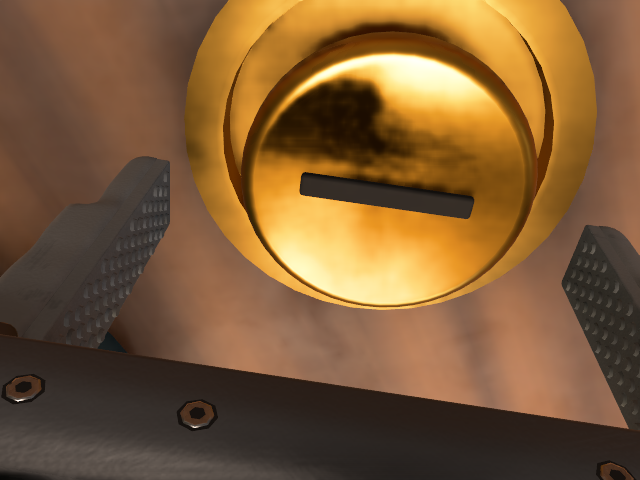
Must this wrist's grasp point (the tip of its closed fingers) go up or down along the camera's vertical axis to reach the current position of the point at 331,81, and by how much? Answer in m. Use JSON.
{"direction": "up", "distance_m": 0.032}

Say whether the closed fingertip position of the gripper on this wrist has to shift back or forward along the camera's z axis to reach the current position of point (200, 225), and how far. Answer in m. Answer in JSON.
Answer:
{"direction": "forward", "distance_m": 0.042}

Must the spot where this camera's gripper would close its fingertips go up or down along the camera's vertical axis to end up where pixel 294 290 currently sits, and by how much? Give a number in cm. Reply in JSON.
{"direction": "down", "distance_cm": 2.3}

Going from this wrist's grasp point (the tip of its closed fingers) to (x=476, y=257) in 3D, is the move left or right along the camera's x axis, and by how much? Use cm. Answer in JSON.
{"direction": "right", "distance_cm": 2.8}

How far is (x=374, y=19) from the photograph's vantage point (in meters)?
0.167

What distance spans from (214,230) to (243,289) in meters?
0.026

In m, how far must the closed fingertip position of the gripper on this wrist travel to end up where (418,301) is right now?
0.026

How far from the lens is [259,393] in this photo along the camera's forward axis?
7.5 cm

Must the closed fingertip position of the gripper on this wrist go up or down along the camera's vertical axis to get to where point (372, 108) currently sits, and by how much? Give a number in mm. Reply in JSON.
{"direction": "up", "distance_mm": 26}

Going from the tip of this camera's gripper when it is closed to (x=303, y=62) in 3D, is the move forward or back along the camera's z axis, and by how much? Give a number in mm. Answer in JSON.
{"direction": "back", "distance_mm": 21}

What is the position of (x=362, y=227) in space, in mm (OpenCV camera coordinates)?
(11, -3, 158)

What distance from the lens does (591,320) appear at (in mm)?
148

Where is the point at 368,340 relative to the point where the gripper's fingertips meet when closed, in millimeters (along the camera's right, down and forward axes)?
(4, 43, 63)

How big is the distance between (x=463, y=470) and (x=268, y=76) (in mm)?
136

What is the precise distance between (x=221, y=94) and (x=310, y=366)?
0.115 meters

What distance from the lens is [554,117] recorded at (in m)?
0.168

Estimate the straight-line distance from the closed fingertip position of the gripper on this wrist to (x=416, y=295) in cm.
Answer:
2.4

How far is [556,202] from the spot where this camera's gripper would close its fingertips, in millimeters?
61

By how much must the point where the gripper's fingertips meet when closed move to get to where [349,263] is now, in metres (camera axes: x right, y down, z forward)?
(-0.006, 0.011, 0.000)

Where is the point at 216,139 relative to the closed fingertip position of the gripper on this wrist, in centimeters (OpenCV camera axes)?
(-4.5, -2.5, 1.5)
